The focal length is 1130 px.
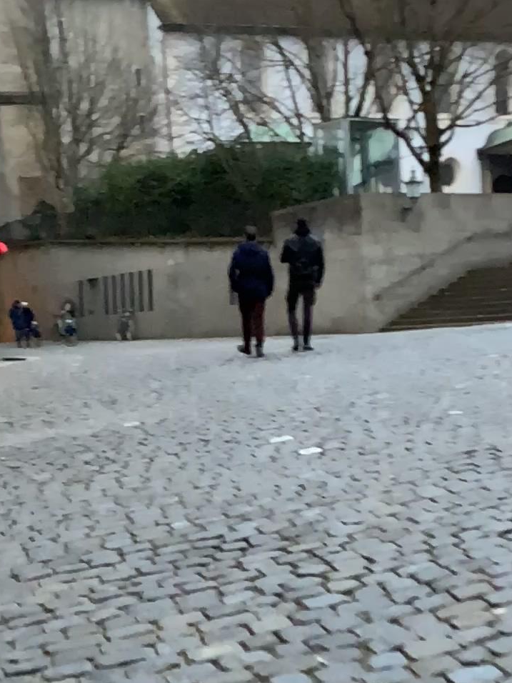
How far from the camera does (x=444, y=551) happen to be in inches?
170

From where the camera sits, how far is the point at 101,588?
4.44 meters

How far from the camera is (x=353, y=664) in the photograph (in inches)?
132

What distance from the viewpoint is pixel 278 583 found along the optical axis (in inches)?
165
